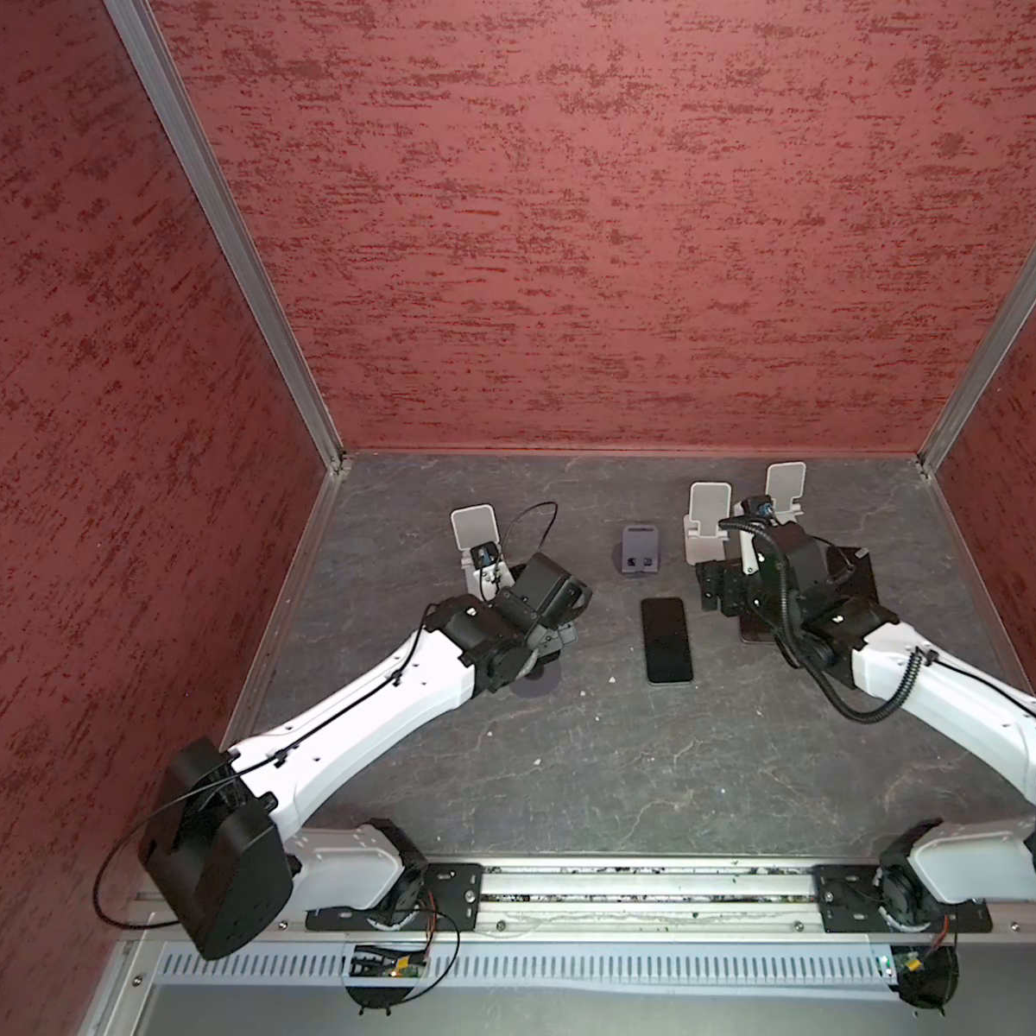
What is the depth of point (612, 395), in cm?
115.3
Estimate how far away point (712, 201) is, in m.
0.876
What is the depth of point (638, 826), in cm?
81.2
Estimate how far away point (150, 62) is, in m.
0.742
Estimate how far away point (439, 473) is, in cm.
120.7
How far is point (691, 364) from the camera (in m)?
1.094
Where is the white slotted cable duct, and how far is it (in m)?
(596, 975), 0.716 m
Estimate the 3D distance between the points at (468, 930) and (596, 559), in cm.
55.3
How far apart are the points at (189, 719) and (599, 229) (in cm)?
89.1
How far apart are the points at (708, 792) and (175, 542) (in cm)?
77.7
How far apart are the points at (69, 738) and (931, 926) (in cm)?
98.4
